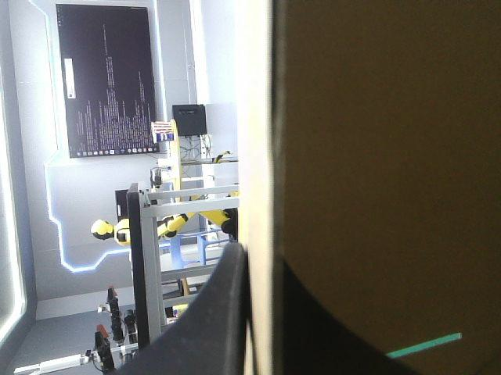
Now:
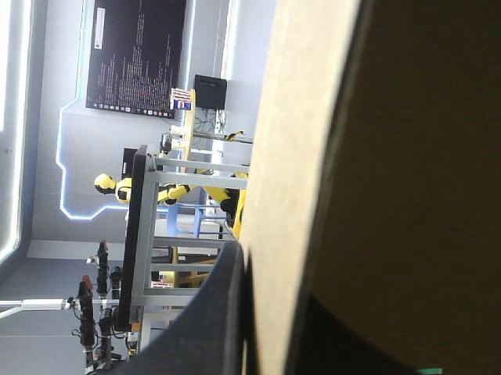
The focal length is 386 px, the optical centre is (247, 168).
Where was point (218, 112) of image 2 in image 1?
[202, 137]
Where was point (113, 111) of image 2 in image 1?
[98, 156]
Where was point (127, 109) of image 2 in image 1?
[112, 152]
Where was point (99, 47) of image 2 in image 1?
[73, 96]
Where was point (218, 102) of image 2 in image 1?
[199, 128]
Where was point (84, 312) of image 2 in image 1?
[104, 362]
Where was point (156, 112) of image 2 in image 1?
[141, 148]
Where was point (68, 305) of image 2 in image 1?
[87, 358]
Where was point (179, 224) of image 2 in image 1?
[184, 255]
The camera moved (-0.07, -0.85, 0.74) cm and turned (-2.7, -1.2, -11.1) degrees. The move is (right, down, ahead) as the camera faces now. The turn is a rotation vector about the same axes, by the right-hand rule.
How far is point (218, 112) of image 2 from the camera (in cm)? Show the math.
Same point in image 1: (202, 137)
Lens distortion: small
Without the rotation = (202, 137) rotated by (2.7, 1.2, 11.1) degrees = (218, 111)
Shift in y = 111 - 112 = -1 px, too small to triangulate
Estimated depth: about 635.0 cm
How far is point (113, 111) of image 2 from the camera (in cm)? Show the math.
Same point in image 1: (98, 156)
Lens distortion: small
Without the rotation = (98, 156) rotated by (2.7, 1.2, 11.1) degrees = (113, 110)
Shift in y = 110 - 111 = -1 px, too small to triangulate
Estimated depth: about 641.7 cm
